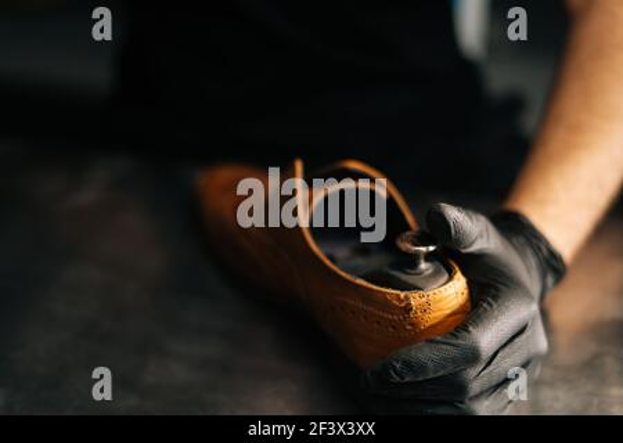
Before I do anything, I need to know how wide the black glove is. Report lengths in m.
0.119
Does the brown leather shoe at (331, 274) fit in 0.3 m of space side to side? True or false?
True
